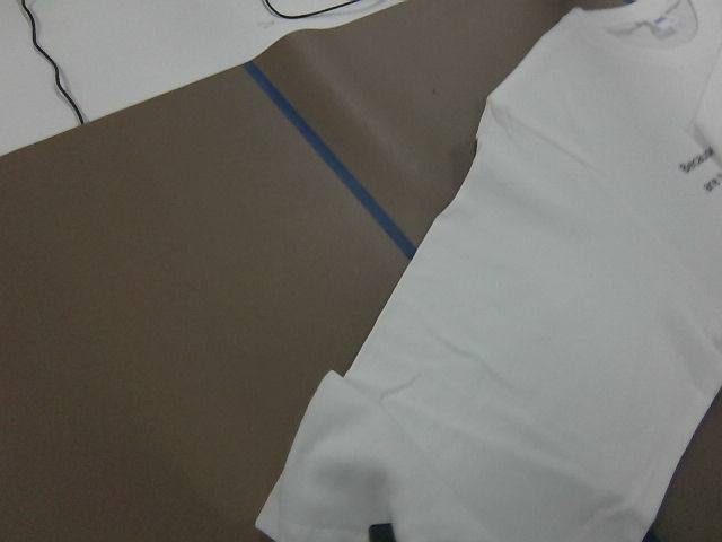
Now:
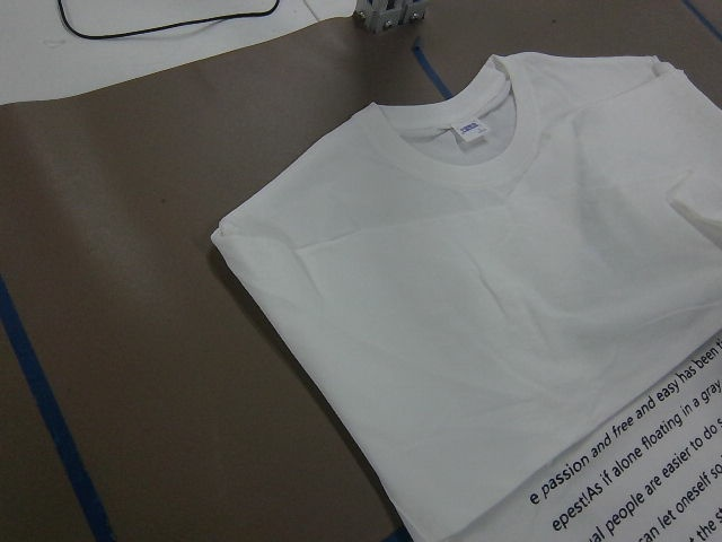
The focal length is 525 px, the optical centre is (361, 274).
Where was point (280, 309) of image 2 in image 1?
[557, 159]
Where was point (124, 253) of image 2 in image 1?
[418, 128]
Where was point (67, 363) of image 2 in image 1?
[404, 205]
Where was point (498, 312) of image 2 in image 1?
out of view
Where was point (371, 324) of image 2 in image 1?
[636, 166]
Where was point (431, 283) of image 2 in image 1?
[674, 134]
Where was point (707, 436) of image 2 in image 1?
out of view
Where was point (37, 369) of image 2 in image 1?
[383, 210]
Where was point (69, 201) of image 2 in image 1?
[363, 96]
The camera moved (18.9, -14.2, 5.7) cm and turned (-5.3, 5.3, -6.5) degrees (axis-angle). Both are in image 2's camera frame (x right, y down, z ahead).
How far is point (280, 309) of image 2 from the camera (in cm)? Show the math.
In image 1: (557, 159)
Lens distortion: small
Without the rotation = (557, 159) rotated by (5.3, -5.3, 6.5) degrees = (521, 132)
Shift in x = 521 − 280 = 241 px
Pixels from centre = 521 − 361 = 160 px
Depth = (focal length × move right − pixels from centre × move ahead) / shift = (525 × 18.9 − 160 × 5.7) / 241 = (9922.5 − 912) / 241 = 9010.5 / 241 = 37.4 cm
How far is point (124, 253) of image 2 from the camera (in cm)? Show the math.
In image 1: (418, 128)
Lens distortion: small
Without the rotation = (418, 128) rotated by (5.3, -5.3, 6.5) degrees = (390, 80)
Shift in x = 390 − 124 = 266 px
Pixels from centre = 390 − 361 = 29 px
Depth = (focal length × move right − pixels from centre × move ahead) / shift = (525 × 18.9 − 29 × 5.7) / 266 = (9922.5 − 165.3) / 266 = 9757.2 / 266 = 36.7 cm
